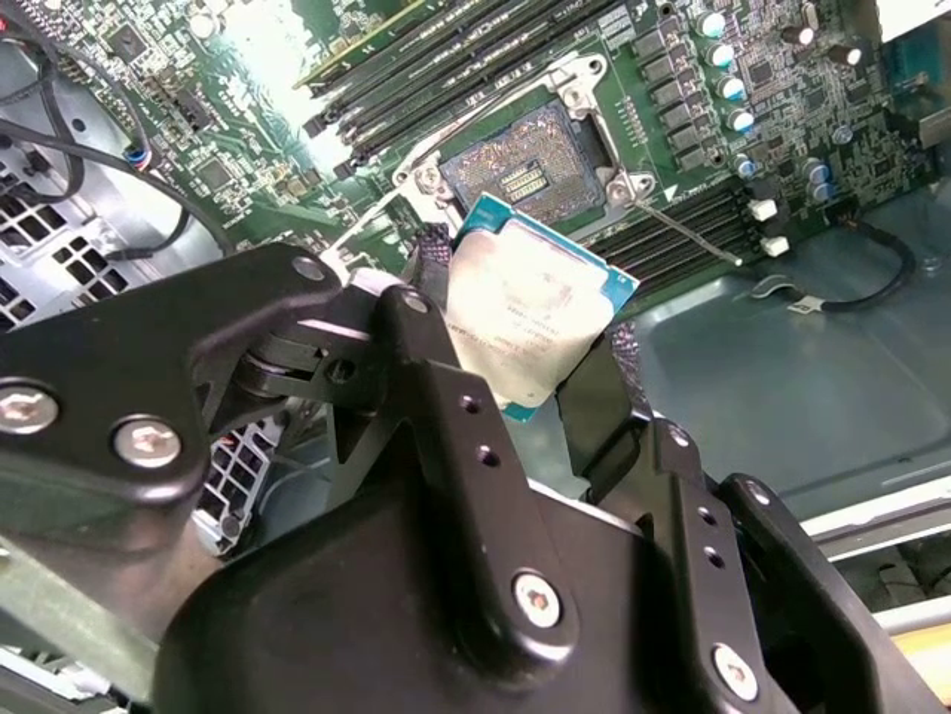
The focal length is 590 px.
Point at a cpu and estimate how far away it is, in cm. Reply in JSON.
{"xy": [531, 316], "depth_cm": 14.4}
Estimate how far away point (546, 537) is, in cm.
7.2
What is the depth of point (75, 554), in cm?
5.8
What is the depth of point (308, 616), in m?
0.057
